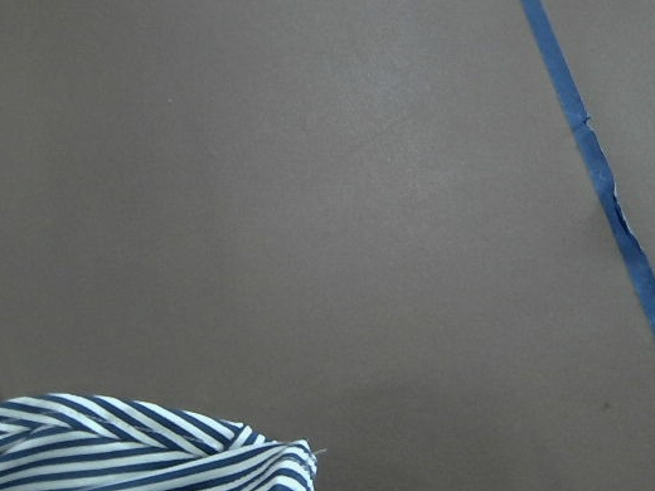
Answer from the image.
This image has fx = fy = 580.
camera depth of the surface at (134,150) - 285 millimetres
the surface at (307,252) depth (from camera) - 265 millimetres
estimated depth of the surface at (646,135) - 275 millimetres
